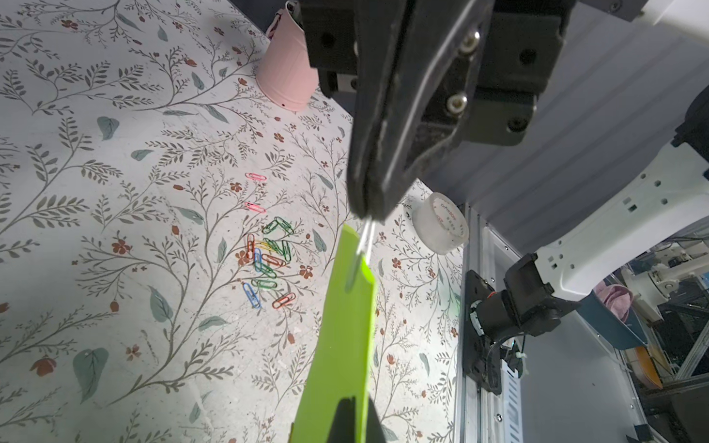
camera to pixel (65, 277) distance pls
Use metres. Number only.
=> 0.247
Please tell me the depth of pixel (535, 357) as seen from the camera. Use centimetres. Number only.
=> 58.7
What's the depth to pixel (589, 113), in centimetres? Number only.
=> 60.5
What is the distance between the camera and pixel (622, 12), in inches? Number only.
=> 6.9
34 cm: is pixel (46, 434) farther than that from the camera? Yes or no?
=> No
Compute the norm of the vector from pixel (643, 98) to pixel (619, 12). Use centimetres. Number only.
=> 54.4
